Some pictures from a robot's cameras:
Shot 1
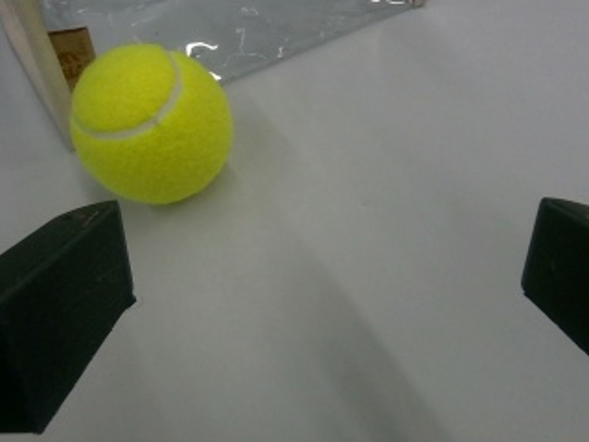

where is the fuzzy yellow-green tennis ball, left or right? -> left
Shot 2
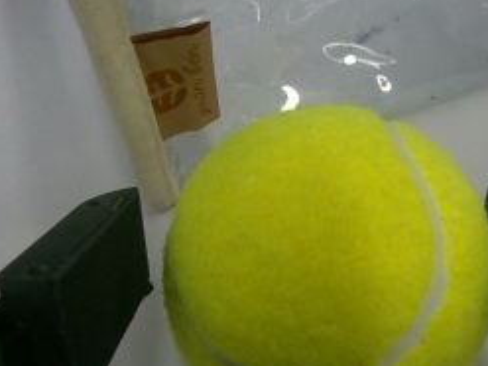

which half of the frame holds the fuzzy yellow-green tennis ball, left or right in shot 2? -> right
